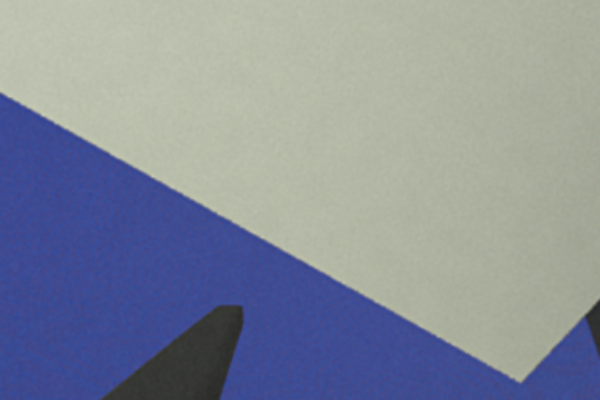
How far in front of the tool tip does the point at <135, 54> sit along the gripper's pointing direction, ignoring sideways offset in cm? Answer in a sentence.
Only counting the approach direction, the point at <135, 54> is forward of the fingertip plane by 28.6 centimeters.
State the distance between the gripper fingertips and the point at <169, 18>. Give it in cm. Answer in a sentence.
The distance separating the point at <169, 18> from the fingertips is 32.0 centimeters.
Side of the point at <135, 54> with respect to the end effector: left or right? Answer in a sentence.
Compared with the jaws, the point at <135, 54> is off to the left.
